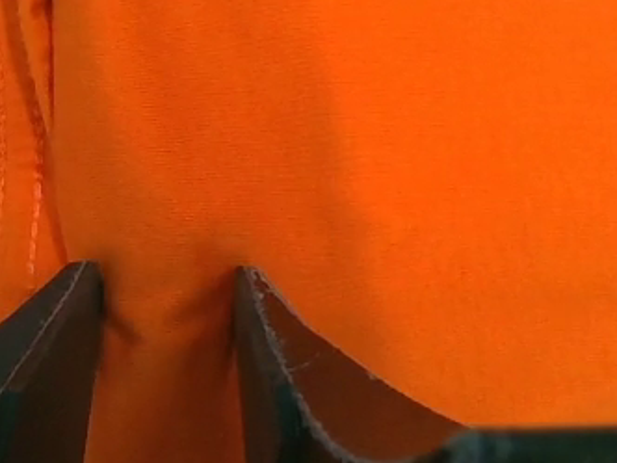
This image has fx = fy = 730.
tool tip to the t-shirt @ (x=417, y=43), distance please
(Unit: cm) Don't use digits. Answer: seven centimetres
